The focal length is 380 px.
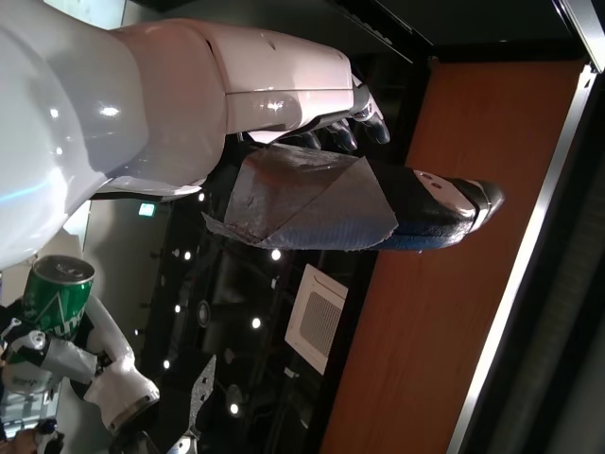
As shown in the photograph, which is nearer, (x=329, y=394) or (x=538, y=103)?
(x=538, y=103)

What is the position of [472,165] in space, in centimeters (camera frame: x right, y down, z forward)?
(27.5, -10.2, 62.9)

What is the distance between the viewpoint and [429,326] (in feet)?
2.150

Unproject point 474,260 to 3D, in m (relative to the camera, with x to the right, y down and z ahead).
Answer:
(0.267, 0.055, 0.606)

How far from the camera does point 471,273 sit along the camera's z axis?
60.7 centimetres

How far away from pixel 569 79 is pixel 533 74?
5.6 cm

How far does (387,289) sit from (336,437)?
343 millimetres

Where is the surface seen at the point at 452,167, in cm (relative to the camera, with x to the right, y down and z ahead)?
(25.2, -10.3, 65.9)

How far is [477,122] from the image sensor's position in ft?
2.068

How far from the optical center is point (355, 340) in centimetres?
78.4

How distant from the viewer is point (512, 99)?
58.6cm

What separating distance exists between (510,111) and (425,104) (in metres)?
0.168

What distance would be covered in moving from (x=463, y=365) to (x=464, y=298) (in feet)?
0.349

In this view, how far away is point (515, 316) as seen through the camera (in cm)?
273.5

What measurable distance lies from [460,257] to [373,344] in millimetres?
255

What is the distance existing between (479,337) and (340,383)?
337 mm

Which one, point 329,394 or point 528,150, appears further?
point 329,394

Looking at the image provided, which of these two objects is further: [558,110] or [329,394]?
[329,394]

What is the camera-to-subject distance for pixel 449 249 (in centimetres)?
64.4

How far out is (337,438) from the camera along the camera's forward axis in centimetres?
79.0

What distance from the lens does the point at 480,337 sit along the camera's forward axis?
0.581 metres
